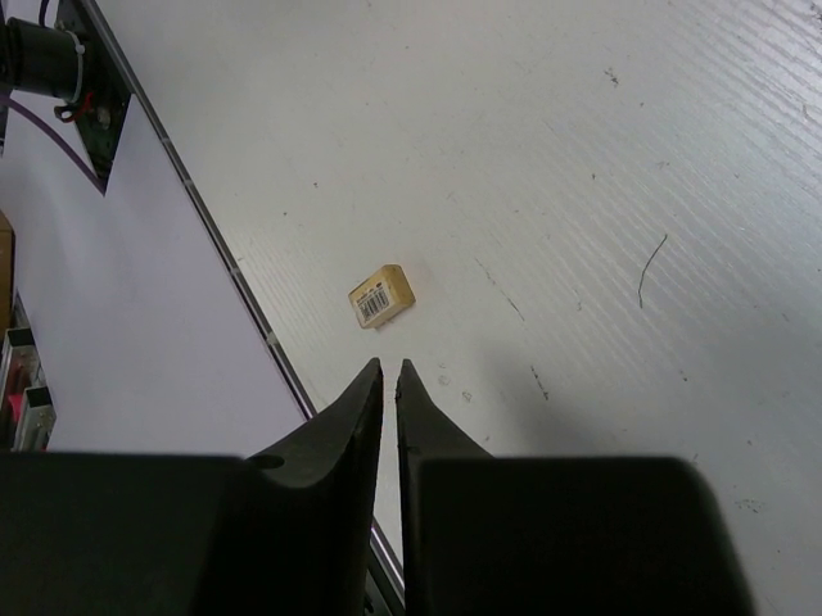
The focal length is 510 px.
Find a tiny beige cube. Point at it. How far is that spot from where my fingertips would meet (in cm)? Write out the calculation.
Where the fingertips would meet: at (390, 371), depth ≈ 14.9 cm
Tiny beige cube: at (382, 295), depth ≈ 26.0 cm
Forward = object depth - fingertip depth = 26.0 - 14.9 = 11.1 cm
Right of the fingertips ≈ -0.9 cm
Down from the fingertips ≈ -2.7 cm
Straight-line distance = √(forward² + right² + down²) = √(11.1² + (-0.9)² + (-2.7)²) = 11.5 cm
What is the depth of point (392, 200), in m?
0.265
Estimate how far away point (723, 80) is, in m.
0.166
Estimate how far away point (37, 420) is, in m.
0.744
